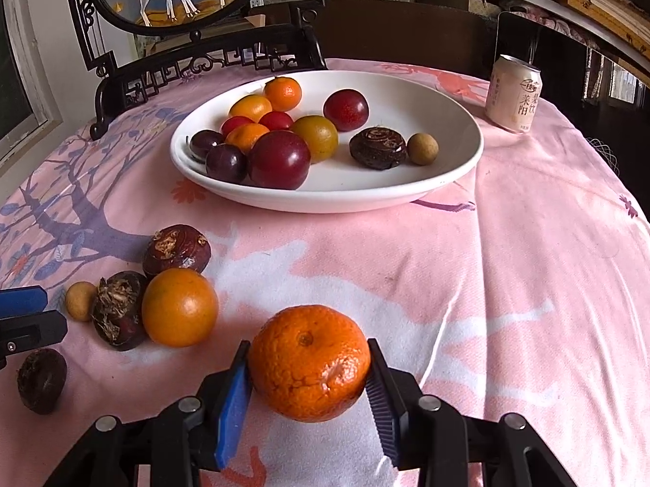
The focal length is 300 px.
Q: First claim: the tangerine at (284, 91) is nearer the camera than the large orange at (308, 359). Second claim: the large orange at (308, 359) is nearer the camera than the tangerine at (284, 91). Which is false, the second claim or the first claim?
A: the first claim
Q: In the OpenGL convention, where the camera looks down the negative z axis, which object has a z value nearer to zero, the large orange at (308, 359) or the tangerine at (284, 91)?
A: the large orange
